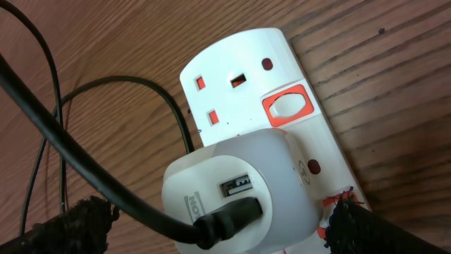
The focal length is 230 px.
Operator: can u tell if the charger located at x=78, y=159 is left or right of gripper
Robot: Left
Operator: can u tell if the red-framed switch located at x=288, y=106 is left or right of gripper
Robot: Right
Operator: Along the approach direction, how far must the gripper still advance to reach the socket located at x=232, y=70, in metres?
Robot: Around 0.053 m
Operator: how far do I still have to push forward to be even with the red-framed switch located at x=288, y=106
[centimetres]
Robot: Around 3.4 cm
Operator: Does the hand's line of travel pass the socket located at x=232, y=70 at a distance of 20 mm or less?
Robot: No
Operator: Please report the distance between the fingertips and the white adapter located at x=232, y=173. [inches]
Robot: Around 0.8 in
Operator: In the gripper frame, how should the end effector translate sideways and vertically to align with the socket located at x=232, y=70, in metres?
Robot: Right by 0.005 m, up by 0.047 m
